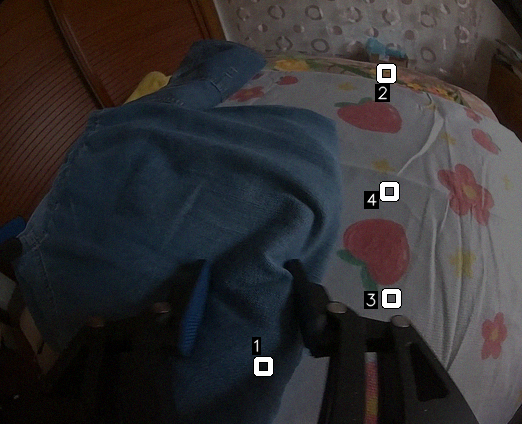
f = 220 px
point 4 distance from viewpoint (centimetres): 15
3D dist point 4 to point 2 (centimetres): 112
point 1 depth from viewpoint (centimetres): 8
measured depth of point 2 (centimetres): 84
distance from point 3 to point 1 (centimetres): 8
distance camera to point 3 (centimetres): 11
